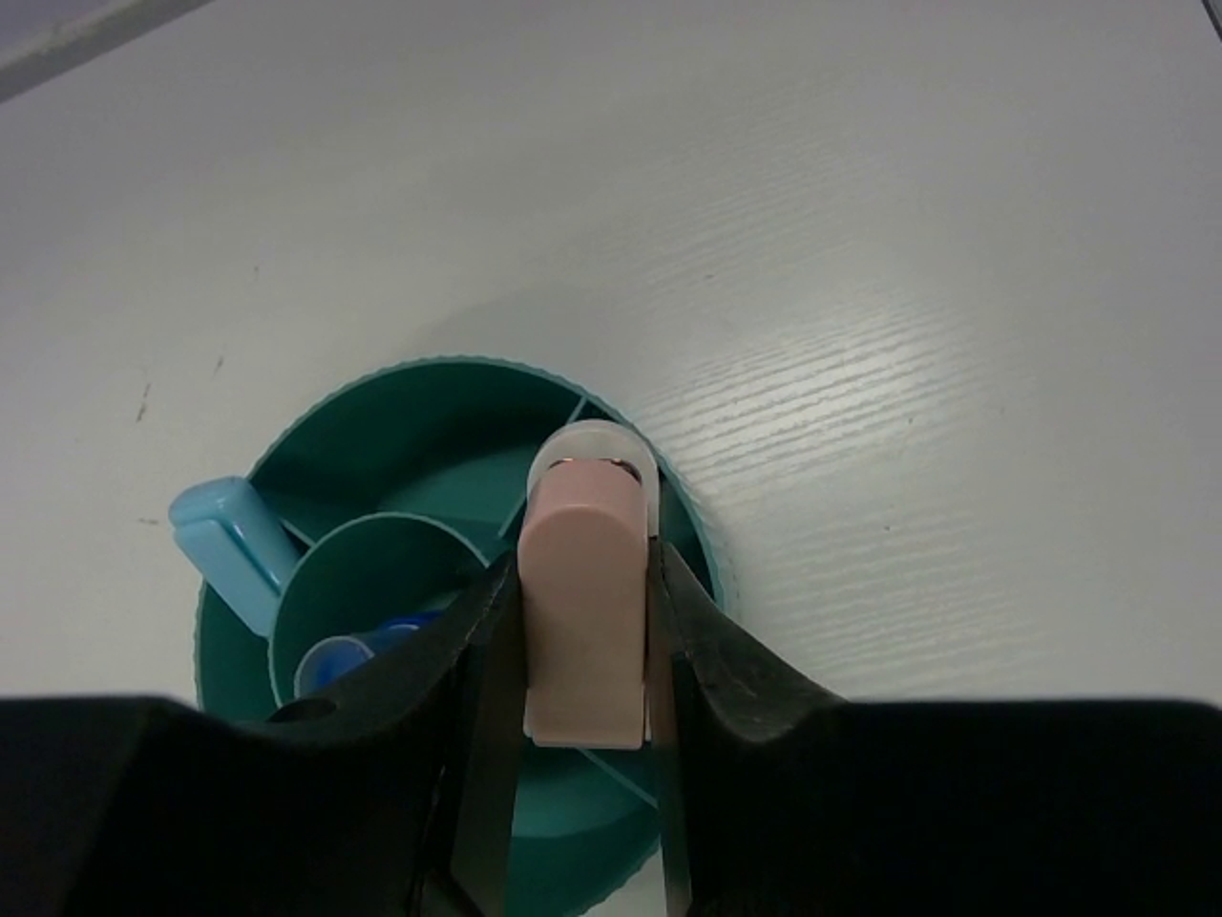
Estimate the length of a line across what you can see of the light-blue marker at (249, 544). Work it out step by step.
True size ~ 2.4 cm
Endpoints: (206, 581), (278, 521)
Size in the image = sqrt((278 - 206)**2 + (581 - 521)**2) = 94 px
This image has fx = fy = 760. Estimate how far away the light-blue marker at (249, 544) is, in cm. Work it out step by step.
Distance from the camera = focal length * true size / size in the image = 760 * 2.4 / 94 = 19.4 cm
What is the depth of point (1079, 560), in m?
0.244
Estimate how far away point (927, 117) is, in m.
0.276
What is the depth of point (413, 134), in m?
0.327
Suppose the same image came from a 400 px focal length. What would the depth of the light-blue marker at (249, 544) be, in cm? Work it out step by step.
Distance from the camera = focal length * true size / size in the image = 400 * 2.4 / 94 = 10.2 cm
